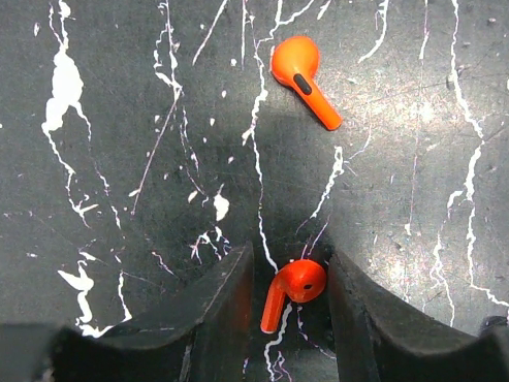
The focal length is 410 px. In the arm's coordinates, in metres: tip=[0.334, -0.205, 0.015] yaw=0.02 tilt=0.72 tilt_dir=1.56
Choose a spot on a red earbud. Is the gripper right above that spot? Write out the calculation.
Red earbud: pixel (299, 281)
Spot straight below the gripper: (289, 257)
Gap right in the picture: about 0.004 m
Gap up in the picture: about -0.007 m
Picture right, in the arm's axes = (cos(yaw), sin(yaw)) = (cos(0.02), sin(0.02)) = (1.000, 0.020)
Picture up, in the arm's axes = (-sin(yaw), cos(yaw)) = (-0.020, 1.000)
Move = gap right * picture right + gap up * picture up = 0.004 * (1.000, 0.020) + (-0.007) * (-0.020, 1.000) = (0.004, -0.007) m
New position = tip + move = (0.334, -0.205) + (0.004, -0.007) = (0.338, -0.212) m
Distance to move = sqrt(0.004^2 + (-0.007)^2) = 0.008 m
Lined up (within 0.02 m)? 0.008 < 0.02, so yes
